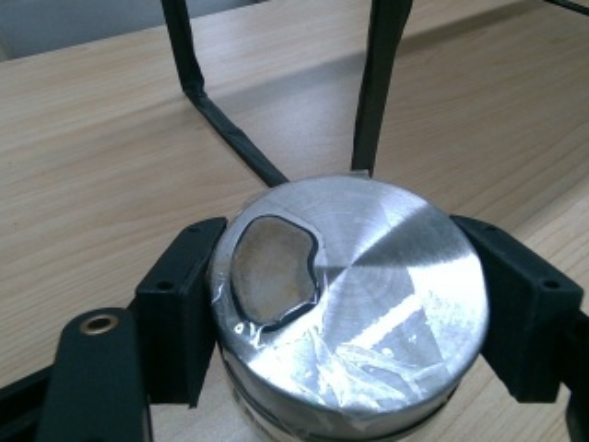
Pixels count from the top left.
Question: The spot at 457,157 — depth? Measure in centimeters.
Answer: 32.0 cm.

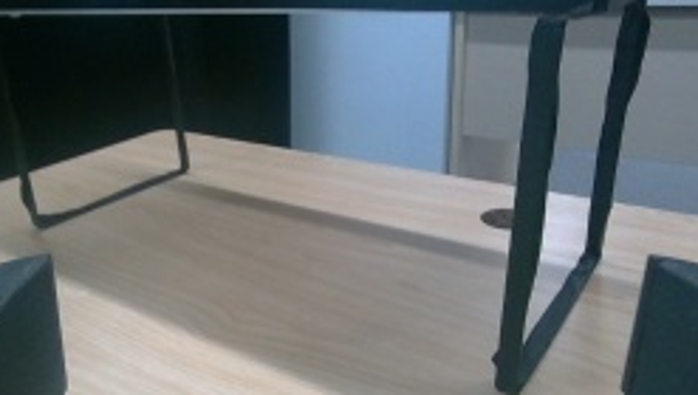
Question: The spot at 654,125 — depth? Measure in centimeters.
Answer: 170.1 cm.

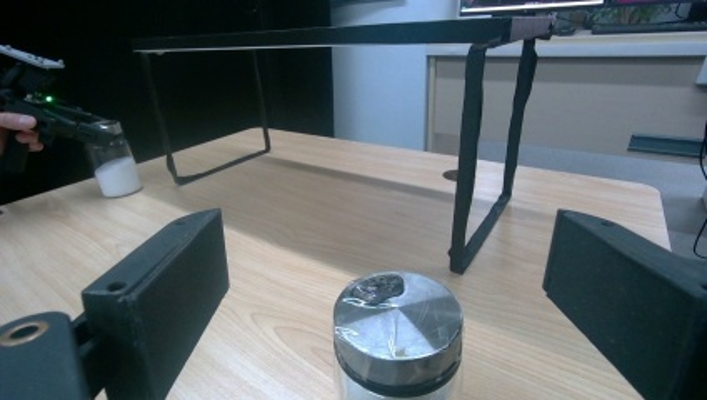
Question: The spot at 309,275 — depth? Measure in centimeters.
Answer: 42.1 cm.

